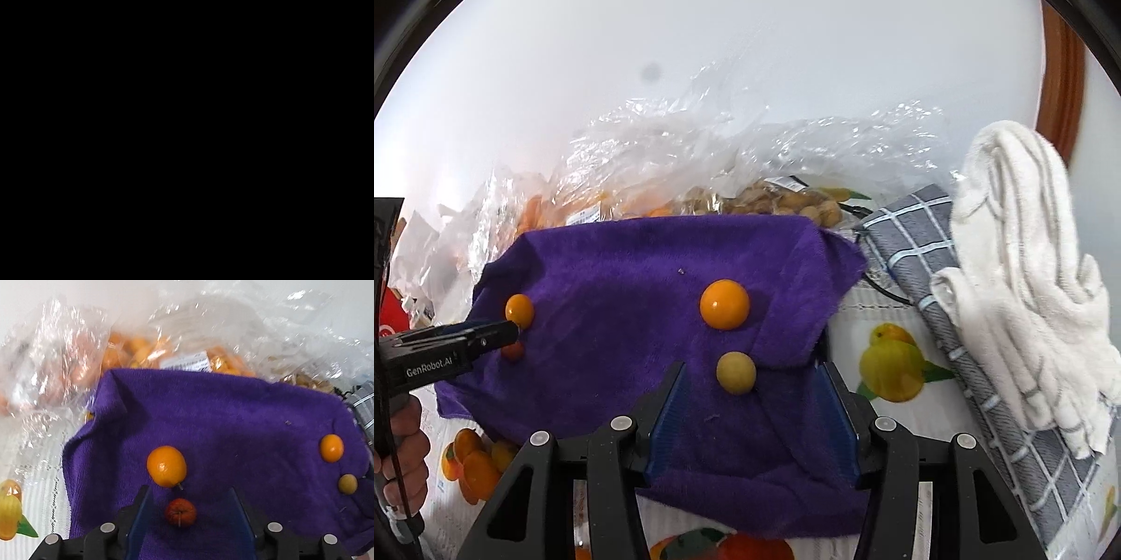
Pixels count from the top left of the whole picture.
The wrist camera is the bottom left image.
Edge to edge, the small red fruit seen at (180, 512) spans 23 mm.
Of the orange seen at (166, 466) and the purple towel seen at (257, 423), the camera is closer to the orange.
The camera is separated from the small red fruit seen at (180, 512) by 135 mm.
The 3D distance between the orange seen at (166, 466) and the small red fruit seen at (180, 512) comes to 36 mm.
